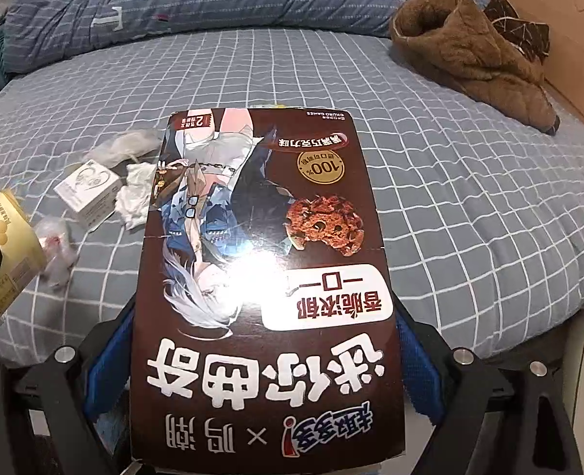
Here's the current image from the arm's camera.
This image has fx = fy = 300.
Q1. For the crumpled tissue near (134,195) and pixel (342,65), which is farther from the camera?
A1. pixel (342,65)

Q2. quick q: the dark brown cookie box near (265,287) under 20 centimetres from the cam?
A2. Yes

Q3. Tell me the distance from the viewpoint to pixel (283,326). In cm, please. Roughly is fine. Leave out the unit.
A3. 9

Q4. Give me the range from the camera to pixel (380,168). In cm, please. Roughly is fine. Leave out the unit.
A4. 37

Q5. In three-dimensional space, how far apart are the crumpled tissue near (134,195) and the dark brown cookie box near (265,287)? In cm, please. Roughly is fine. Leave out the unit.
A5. 27

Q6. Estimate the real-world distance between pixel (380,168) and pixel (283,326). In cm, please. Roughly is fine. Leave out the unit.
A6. 32

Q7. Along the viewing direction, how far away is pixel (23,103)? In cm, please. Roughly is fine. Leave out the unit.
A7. 51

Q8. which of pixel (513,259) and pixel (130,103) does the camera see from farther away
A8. pixel (130,103)

